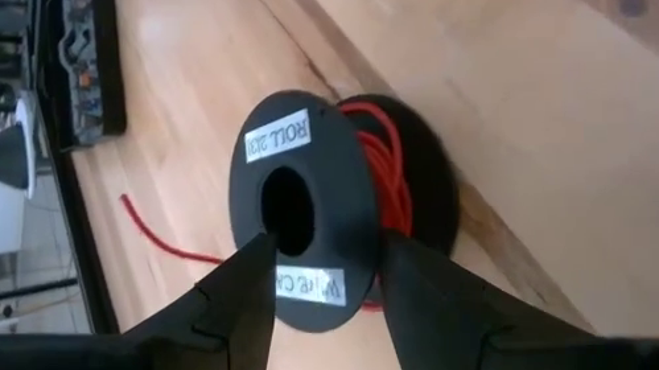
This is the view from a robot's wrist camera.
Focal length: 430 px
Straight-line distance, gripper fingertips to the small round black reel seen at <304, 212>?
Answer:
20 millimeters.
